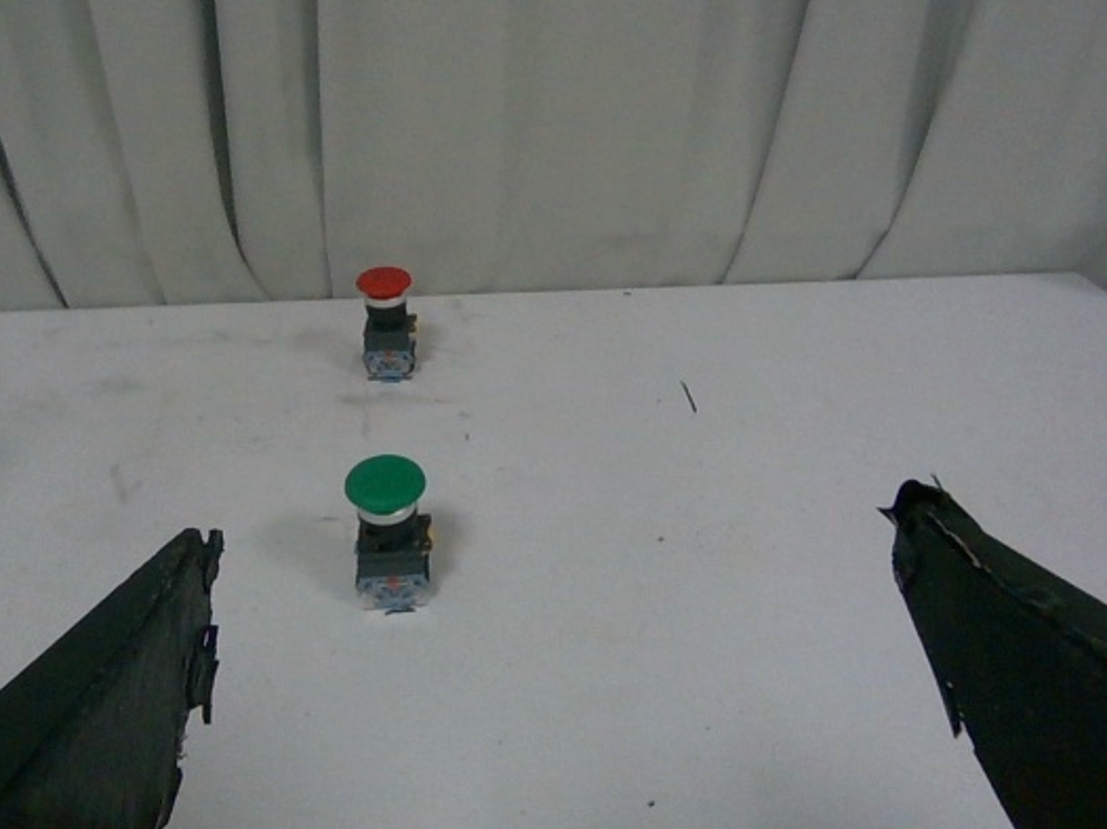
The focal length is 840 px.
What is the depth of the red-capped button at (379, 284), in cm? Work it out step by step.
Physical size ~ 3.6 cm
Opposite edges: (356, 284), (409, 284)
Size in the image = 409 - 356 = 53 px
Distance from the camera = focal length * physical size / size in the image = 840 * 3.6 / 53 = 57.1 cm
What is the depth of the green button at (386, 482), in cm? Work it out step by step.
Physical size ~ 3.5 cm
Opposite edges: (352, 500), (417, 467)
Size in the image = sqrt((417 - 352)**2 + (500 - 467)**2) = 73 px
Distance from the camera = focal length * physical size / size in the image = 840 * 3.5 / 73 = 40.3 cm
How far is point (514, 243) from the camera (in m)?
0.69
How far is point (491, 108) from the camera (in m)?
0.61
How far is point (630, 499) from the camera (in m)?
0.49
